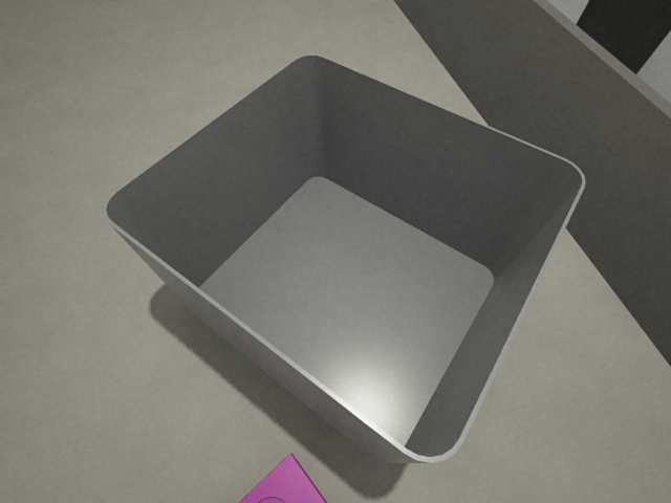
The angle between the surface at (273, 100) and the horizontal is 90°.
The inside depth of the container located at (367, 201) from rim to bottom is 17.8 cm.
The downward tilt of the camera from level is 59°.
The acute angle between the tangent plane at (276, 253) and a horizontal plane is 0°.
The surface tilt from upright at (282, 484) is 90°.
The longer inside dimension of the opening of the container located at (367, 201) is 28.2 cm.
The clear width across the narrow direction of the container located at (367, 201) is 25.2 cm.
